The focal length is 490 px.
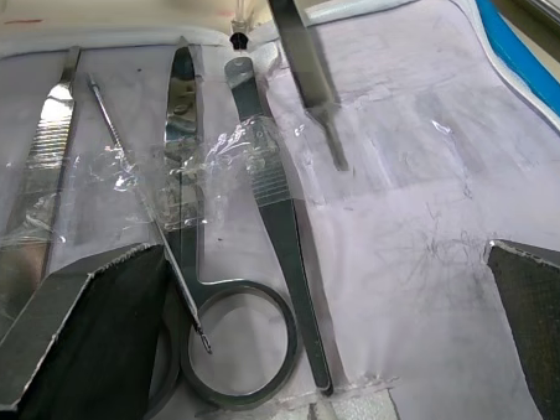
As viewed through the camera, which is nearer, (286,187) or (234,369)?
(234,369)

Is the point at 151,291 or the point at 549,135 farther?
the point at 549,135

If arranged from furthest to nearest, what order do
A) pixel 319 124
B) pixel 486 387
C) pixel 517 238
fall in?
pixel 319 124 → pixel 517 238 → pixel 486 387

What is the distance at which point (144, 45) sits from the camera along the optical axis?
0.567 ft

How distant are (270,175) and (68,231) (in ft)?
0.164

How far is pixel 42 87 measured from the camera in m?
0.154

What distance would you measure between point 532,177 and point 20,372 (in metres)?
0.118

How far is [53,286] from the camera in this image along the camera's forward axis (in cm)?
6.8

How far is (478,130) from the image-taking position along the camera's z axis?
0.133 m

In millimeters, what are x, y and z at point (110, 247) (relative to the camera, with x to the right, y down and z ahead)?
(-39, 9, 110)

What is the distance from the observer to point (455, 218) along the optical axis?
11.5cm

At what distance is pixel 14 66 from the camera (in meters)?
0.162

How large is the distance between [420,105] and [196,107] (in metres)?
0.065

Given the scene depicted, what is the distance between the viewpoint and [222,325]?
0.101 m

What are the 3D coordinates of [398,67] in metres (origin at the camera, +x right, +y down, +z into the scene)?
(0.038, -0.045, 0.158)

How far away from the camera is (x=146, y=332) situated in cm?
9.0

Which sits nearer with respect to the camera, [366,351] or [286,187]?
[366,351]

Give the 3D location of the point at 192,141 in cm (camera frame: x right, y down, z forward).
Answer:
(-2.4, -1.9, 13.4)

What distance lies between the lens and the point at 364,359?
9.4cm

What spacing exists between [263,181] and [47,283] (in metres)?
0.063

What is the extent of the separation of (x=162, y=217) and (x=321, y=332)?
47mm

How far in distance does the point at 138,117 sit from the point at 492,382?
115 mm

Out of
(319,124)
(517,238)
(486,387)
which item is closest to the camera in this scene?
(486,387)
